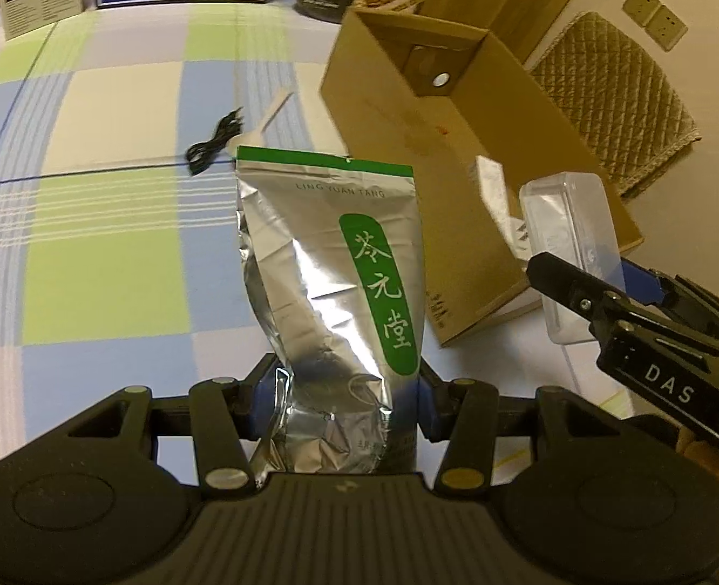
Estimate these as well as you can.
the spot at (296, 164) distance from lens - 13.8 cm
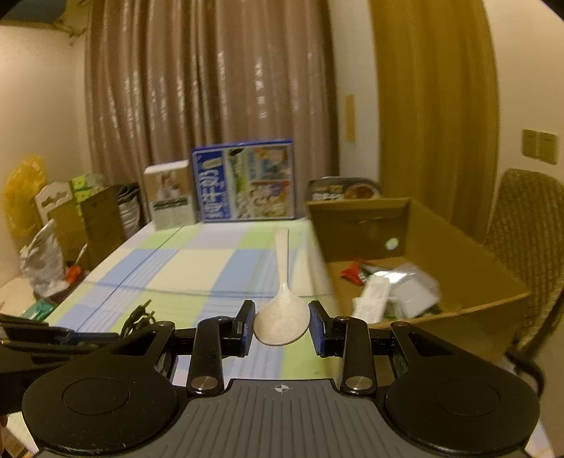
the spot at (337, 338) distance from lens - 9.5 cm
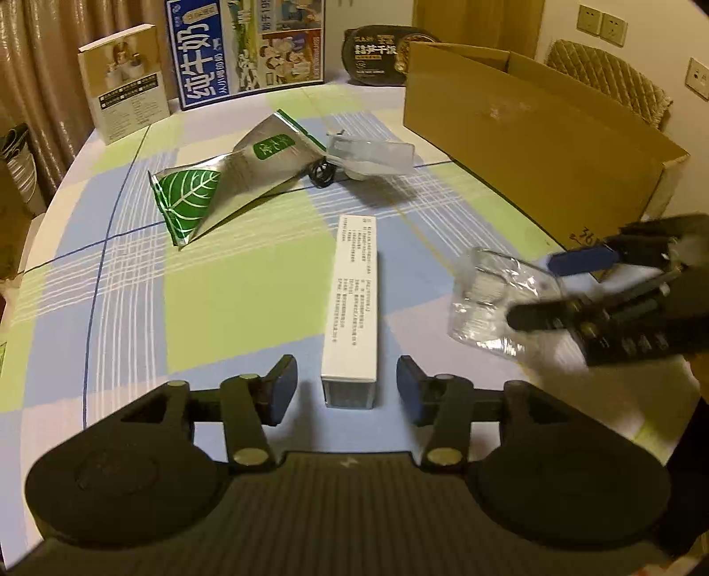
the spot at (79, 384) distance from lens - 17.0 cm
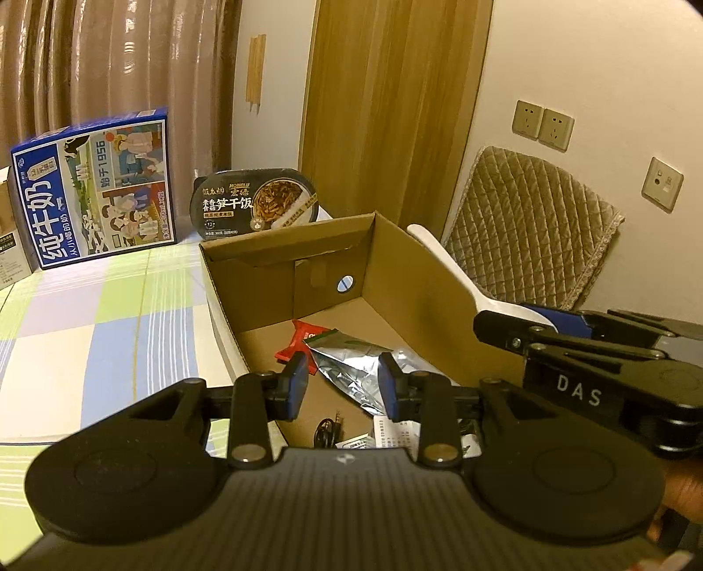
the spot at (349, 156) distance from lens - 69.4 cm
